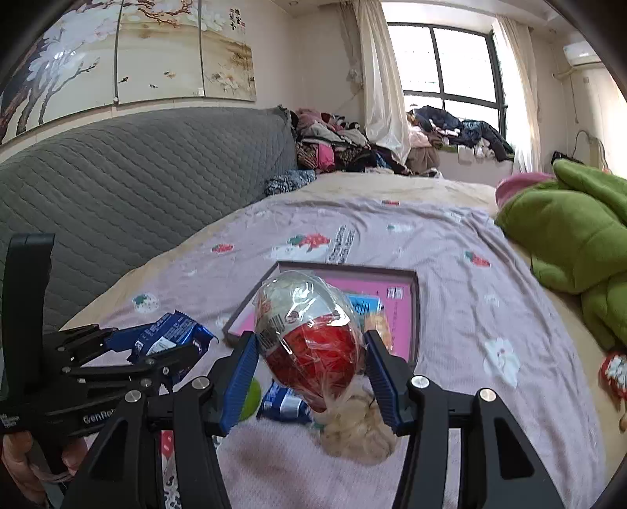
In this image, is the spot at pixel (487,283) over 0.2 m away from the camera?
Yes.
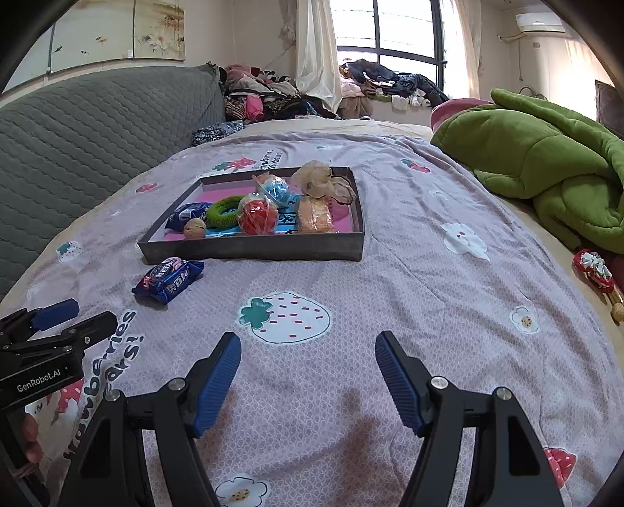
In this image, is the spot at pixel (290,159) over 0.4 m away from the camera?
Yes.
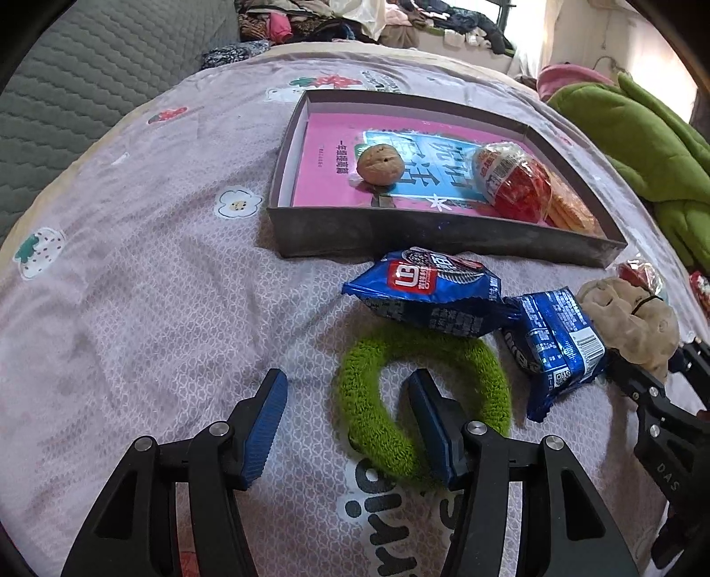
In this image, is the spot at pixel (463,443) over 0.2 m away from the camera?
No.
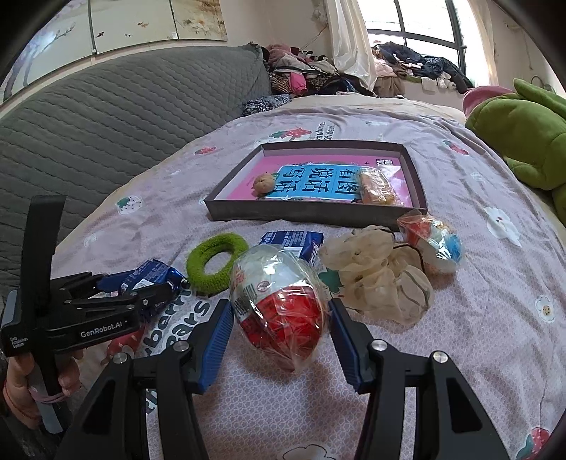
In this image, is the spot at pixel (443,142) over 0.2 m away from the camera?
Yes.
